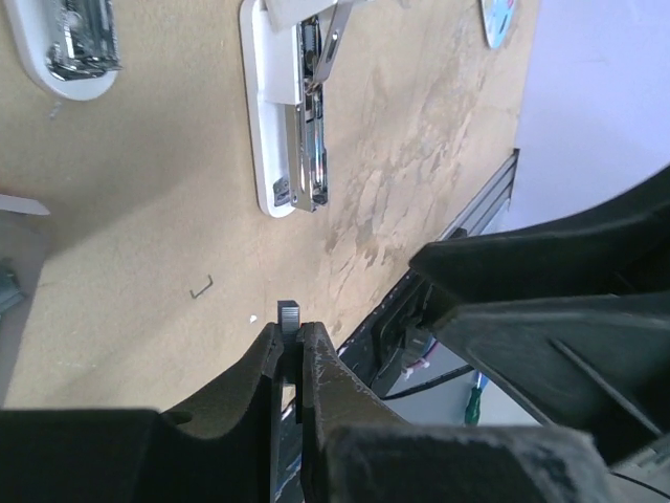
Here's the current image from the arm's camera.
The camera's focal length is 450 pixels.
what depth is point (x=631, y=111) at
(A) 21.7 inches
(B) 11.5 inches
A
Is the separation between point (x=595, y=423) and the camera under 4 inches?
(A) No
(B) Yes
A
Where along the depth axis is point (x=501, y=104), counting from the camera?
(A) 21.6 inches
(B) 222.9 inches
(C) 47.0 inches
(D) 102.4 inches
A
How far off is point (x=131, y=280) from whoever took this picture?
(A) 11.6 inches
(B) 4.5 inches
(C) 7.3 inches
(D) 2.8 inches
C
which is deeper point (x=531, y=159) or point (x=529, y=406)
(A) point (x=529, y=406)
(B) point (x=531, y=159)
B
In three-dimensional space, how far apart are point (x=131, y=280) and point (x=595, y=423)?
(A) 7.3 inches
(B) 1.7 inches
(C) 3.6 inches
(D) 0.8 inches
A
